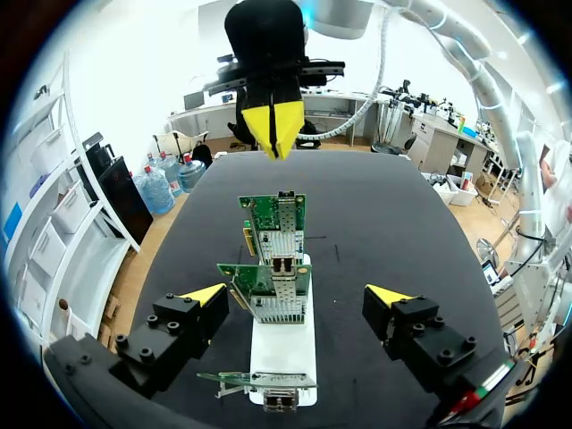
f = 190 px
Give the depth of the point at column 424, row 85 relative to the camera. Answer in mm.
Around 1847 mm.
In this image, which is closer: the point at column 417, row 148 or the point at column 284, row 361?
The point at column 284, row 361 is nearer the lens.
Is distance camera to the point at column 152, row 250 smaller than 500 mm? Reply YES or NO.
NO
between the point at column 432, row 241 and the point at column 317, row 335 which is further from camera
I think the point at column 432, row 241.
